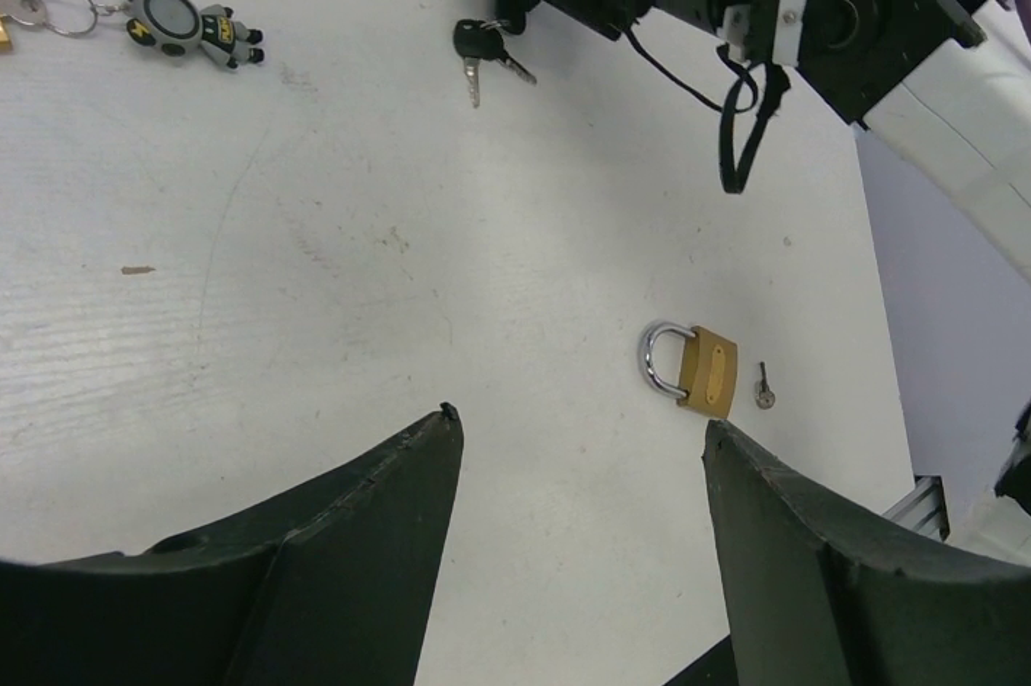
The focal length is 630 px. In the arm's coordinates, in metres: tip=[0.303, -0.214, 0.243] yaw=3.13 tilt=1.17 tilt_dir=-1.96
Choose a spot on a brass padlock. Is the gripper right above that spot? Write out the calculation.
Brass padlock: pixel (705, 385)
Spot straight below the gripper: (299, 437)
Gap right in the image: about 0.296 m
Gap up in the image: about 0.046 m
Image right, in the arm's axes = (cos(yaw), sin(yaw)) = (cos(3.13), sin(3.13)) = (-1.000, 0.012)
Image up, in the arm's axes = (-sin(yaw), cos(yaw)) = (-0.012, -1.000)
Move = gap right * image right + gap up * image up = 0.296 * (-1.000, 0.012) + 0.046 * (-0.012, -1.000) = (-0.297, -0.042) m
Target = tip + move = (0.303, -0.214) + (-0.297, -0.042) = (0.006, -0.256) m
Length of the move = sqrt((-0.297)^2 + (-0.042)^2) = 0.300 m
Lined up (within 0.02 m)? 0.300 >= 0.02, so no
